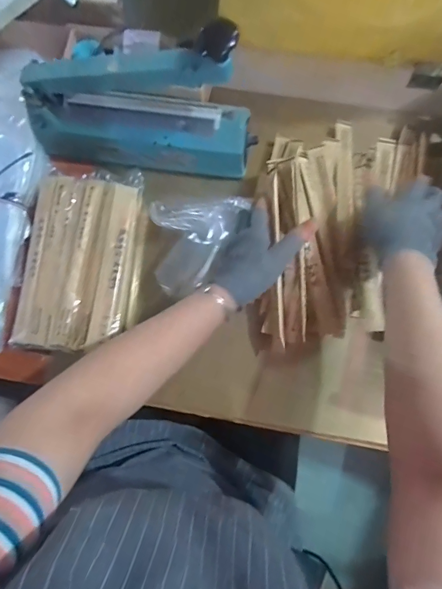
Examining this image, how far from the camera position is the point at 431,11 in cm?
38.7

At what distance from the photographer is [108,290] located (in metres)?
0.451

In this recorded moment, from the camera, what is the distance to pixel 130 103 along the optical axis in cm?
43.0

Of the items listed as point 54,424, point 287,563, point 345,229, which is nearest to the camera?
point 287,563

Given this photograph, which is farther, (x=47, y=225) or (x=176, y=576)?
(x=47, y=225)

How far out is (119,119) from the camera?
46.0 cm

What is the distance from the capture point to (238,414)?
18.22 inches

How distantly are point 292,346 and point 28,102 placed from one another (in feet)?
1.539

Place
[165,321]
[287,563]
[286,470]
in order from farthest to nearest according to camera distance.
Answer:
[286,470], [165,321], [287,563]

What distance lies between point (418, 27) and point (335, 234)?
0.258 m

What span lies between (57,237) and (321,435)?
44.3cm

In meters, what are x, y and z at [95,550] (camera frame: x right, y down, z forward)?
(-0.078, 0.160, 0.212)

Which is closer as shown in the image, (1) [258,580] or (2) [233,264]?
(1) [258,580]

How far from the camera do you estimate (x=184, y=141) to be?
0.457 metres

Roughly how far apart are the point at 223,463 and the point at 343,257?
323 mm

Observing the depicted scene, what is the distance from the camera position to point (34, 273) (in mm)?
456

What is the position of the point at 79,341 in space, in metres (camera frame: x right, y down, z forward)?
(-0.182, 0.061, 0.437)

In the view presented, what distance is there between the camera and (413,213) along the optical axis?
370 mm

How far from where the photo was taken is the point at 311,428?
0.459 metres

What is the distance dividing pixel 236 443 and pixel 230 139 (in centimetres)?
43.9

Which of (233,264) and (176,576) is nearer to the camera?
(176,576)

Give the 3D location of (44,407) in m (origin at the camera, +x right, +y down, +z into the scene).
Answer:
(-0.153, 0.098, 0.294)

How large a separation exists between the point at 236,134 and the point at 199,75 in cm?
9.7
